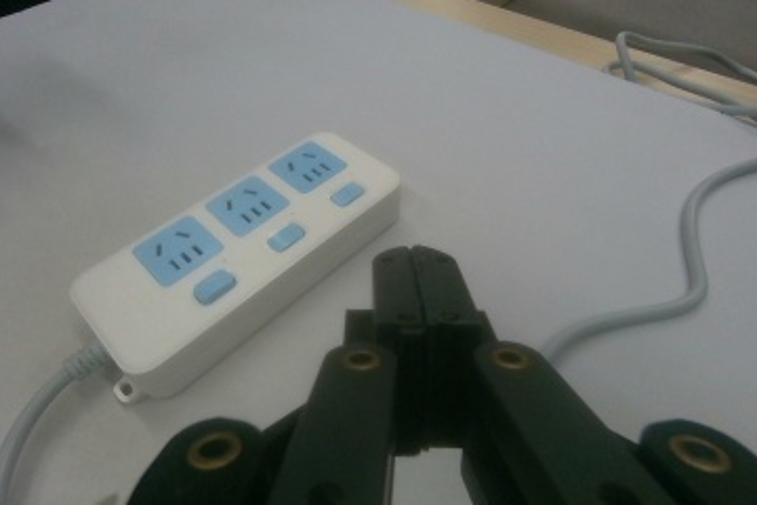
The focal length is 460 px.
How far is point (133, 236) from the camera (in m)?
0.269
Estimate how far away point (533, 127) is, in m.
0.327
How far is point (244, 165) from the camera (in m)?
0.308
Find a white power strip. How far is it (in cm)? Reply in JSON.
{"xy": [186, 291], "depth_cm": 20.8}
